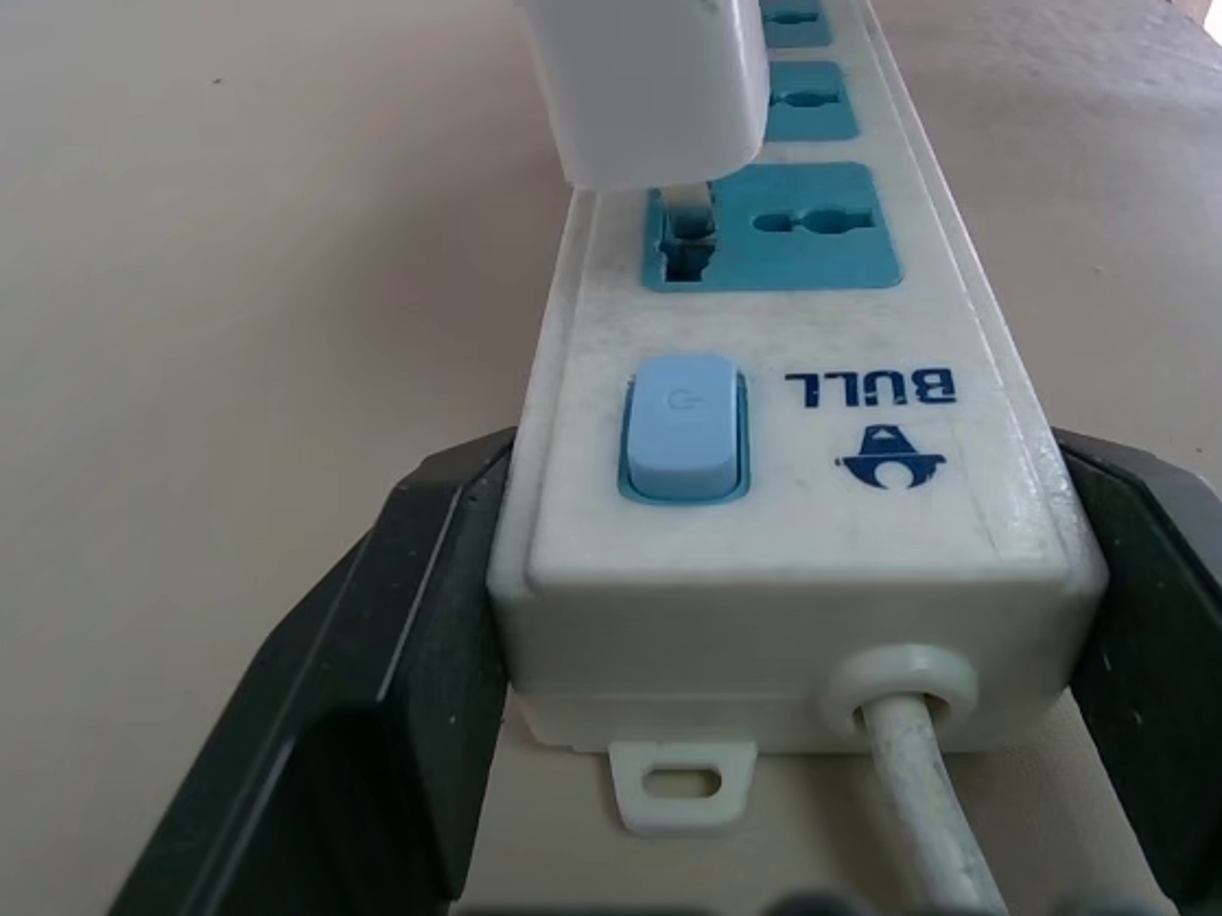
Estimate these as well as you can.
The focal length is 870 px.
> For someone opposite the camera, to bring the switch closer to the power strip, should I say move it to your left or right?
left
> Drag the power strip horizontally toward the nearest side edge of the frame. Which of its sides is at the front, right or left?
right
